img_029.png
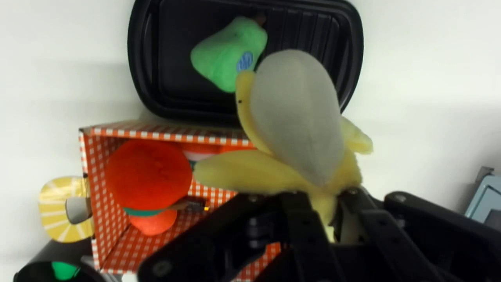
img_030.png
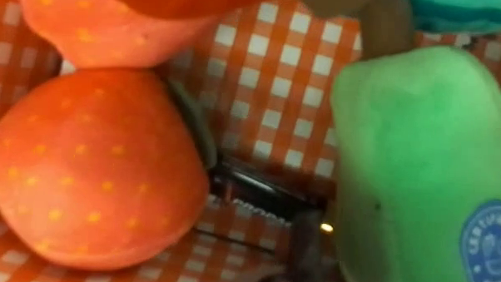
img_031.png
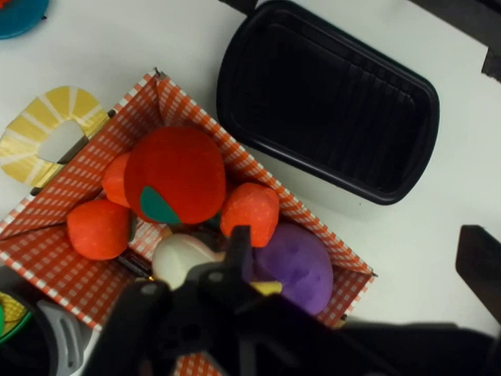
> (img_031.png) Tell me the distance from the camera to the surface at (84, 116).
28.0 cm
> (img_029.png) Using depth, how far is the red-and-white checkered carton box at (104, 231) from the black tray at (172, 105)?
16.2 cm
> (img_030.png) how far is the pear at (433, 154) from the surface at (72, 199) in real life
8.6 cm
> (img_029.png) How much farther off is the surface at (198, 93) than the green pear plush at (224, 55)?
6.9 cm
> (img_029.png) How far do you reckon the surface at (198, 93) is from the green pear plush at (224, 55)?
8.4 cm
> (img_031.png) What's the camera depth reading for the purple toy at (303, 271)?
31.9 cm
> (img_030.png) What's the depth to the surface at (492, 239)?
14.0 cm
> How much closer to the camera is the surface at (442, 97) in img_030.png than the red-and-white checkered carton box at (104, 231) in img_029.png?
18.3 cm
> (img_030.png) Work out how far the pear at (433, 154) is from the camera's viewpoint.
14.2 cm
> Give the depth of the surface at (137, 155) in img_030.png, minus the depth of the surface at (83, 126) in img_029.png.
-20.9 cm
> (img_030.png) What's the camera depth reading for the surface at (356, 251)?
15.6 cm
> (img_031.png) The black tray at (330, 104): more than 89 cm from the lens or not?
no
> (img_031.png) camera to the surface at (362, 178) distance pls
43.9 cm
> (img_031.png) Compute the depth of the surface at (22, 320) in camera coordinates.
34.5 cm
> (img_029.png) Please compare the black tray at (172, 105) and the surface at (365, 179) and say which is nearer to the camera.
the black tray at (172, 105)
